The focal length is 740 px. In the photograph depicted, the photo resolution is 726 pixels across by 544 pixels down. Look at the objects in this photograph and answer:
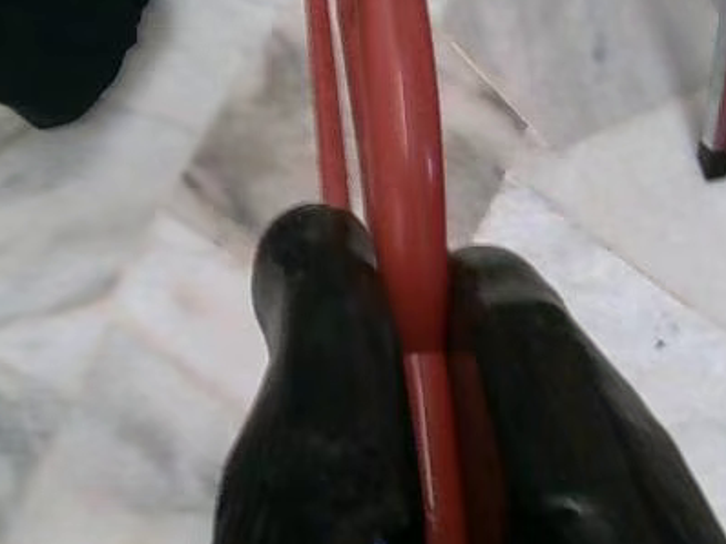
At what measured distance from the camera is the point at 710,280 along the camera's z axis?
2.292ft

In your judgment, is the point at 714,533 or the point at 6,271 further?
the point at 6,271

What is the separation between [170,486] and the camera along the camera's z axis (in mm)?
653

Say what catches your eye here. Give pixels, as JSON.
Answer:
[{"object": "red hanger", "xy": [404, 207]}]

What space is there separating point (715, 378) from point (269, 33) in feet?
1.878

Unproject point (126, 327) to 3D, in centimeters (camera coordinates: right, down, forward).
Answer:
(-23.3, 5.5, 71.0)

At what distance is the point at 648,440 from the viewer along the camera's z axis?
67mm

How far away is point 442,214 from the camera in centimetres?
8.7

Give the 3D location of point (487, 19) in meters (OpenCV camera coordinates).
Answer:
(0.131, -0.266, 0.803)

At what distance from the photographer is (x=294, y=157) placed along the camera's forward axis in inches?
29.92

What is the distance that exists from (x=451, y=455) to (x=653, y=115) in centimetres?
75.4

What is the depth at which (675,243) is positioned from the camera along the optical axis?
2.331ft

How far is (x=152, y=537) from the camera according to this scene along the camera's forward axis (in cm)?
63.8

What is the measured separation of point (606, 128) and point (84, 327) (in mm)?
555

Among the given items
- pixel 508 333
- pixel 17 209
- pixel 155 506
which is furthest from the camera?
pixel 17 209

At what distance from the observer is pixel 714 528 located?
0.232ft

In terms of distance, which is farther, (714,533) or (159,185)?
(159,185)
